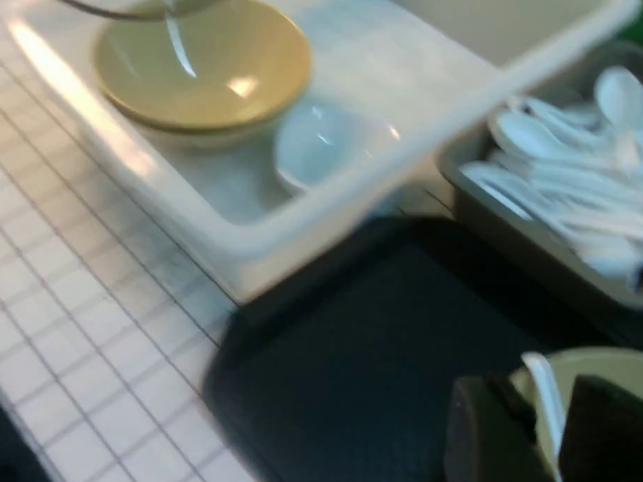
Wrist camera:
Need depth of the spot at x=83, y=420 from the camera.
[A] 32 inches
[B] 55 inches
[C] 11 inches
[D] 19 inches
D

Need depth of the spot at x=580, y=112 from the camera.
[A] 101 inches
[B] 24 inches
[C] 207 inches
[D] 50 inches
B

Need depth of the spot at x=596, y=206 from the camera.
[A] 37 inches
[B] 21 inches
B

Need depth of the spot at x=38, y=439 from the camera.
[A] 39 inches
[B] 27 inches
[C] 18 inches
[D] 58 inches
C

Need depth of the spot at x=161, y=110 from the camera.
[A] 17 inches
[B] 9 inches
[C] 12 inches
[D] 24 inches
D

